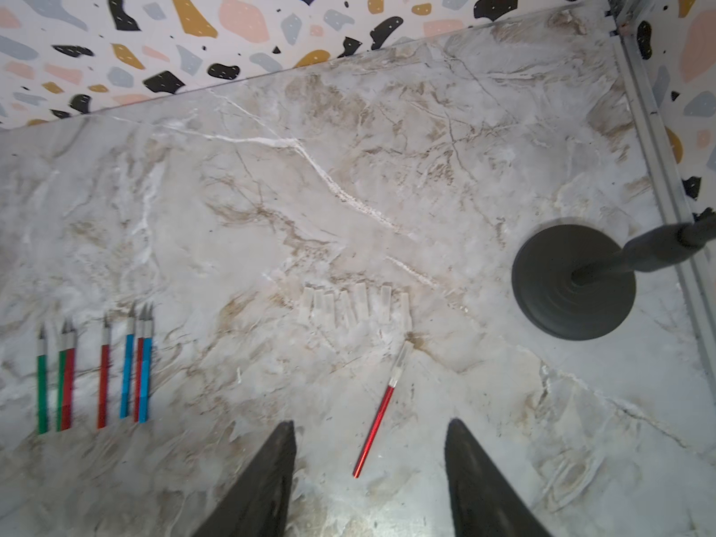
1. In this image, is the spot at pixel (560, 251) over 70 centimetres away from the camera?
no
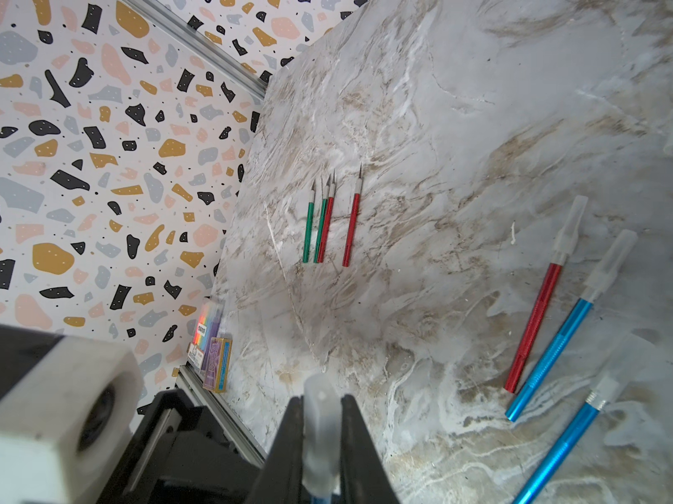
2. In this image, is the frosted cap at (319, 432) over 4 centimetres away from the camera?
yes
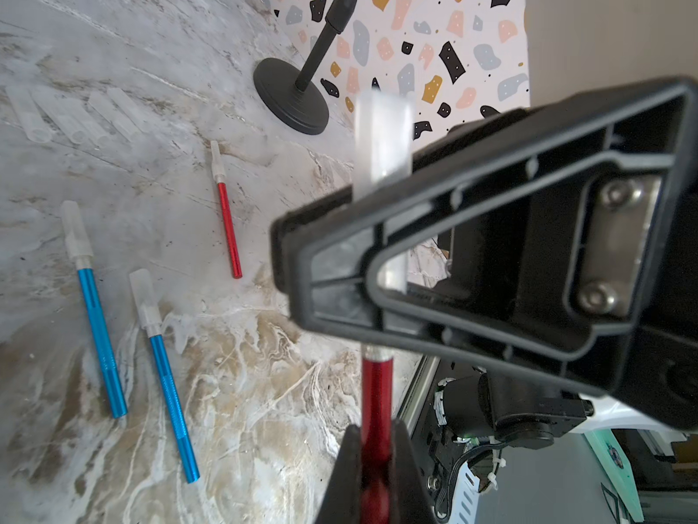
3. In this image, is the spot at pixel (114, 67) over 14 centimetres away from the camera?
yes
